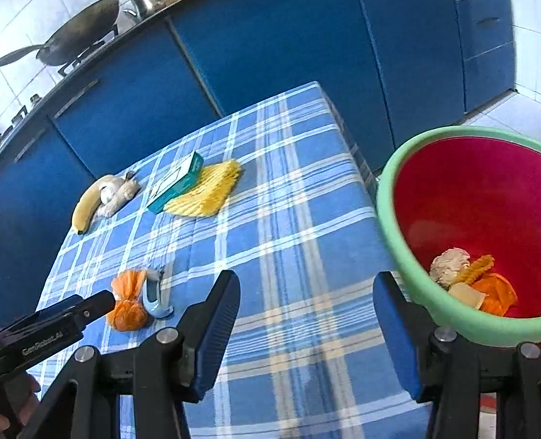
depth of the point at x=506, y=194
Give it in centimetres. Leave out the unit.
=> 29
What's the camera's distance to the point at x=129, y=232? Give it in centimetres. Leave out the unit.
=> 40
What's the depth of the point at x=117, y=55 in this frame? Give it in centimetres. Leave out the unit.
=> 55
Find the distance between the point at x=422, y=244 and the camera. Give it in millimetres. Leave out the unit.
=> 393
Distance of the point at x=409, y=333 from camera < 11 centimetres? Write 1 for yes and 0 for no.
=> 1
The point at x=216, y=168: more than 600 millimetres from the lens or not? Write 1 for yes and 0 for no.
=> 0
